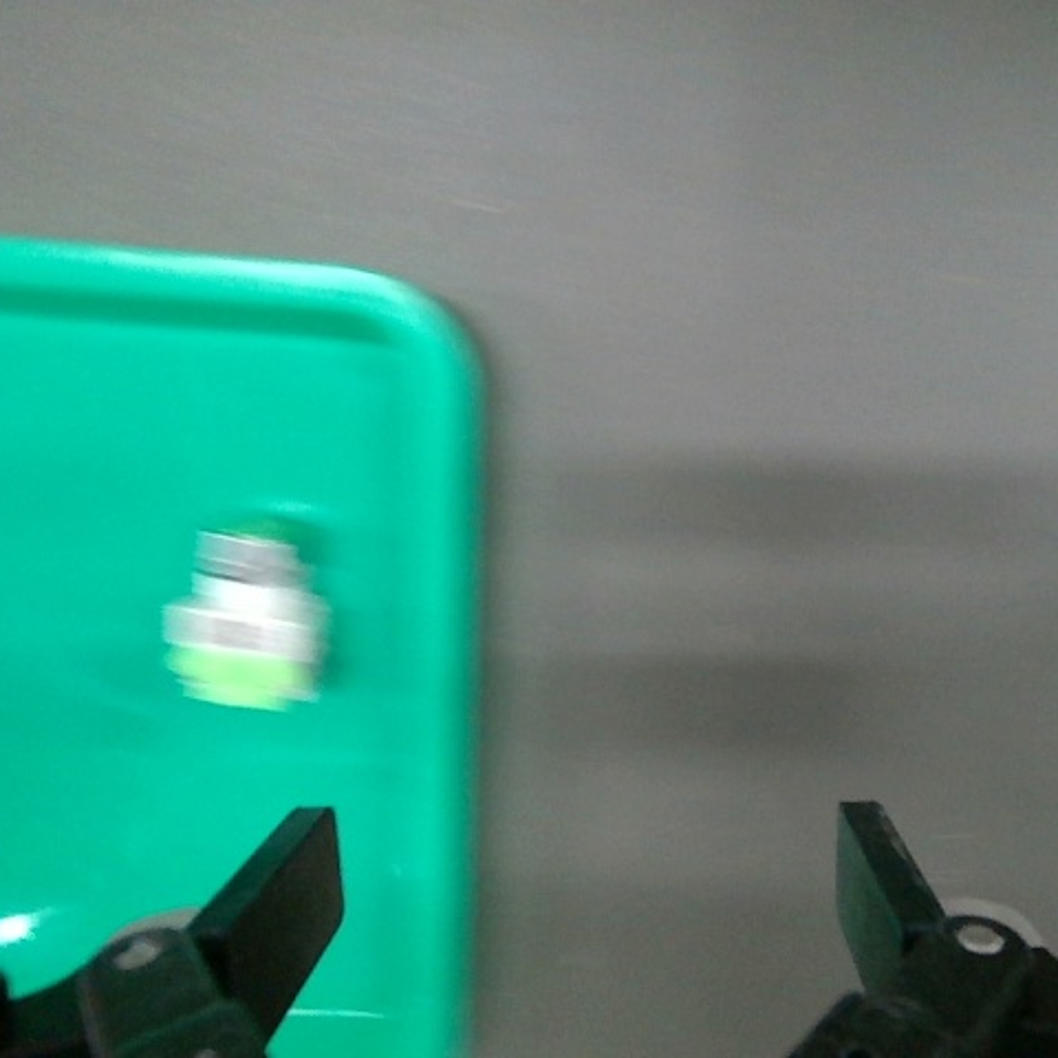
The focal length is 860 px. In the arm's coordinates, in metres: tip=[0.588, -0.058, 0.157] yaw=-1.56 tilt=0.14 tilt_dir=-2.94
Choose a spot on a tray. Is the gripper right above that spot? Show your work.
Tray: at (67, 444)
Going straight down, the gripper lands at: (607, 608)
Gap right in the picture: about -0.189 m
Gap up in the picture: about 0.066 m
Picture right, in the arm's axes = (cos(yaw), sin(yaw)) = (cos(-1.56), sin(-1.56)) = (0.011, -1.000)
Picture up, in the arm's axes = (-sin(yaw), cos(yaw)) = (1.000, 0.011)
Move = gap right * picture right + gap up * picture up = -0.189 * (0.011, -1.000) + 0.066 * (1.000, 0.011) = (0.064, 0.190) m
Goal = tip + move = (0.588, -0.058) + (0.064, 0.190) = (0.652, 0.132) m
Distance to move = sqrt(0.064^2 + 0.190^2) = 0.200 m
Lined up (within 0.02 m)? 0.200 >= 0.02, so no
